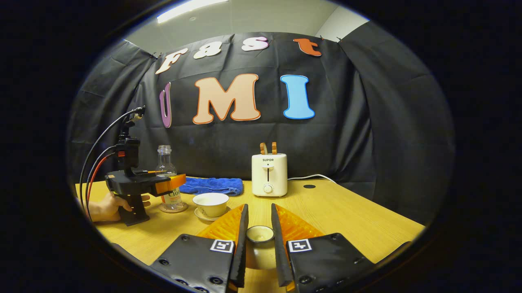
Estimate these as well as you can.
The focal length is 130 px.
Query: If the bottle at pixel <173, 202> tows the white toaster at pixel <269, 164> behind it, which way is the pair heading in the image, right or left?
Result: left
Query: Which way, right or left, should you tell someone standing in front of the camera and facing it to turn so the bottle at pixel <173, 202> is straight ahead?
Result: right
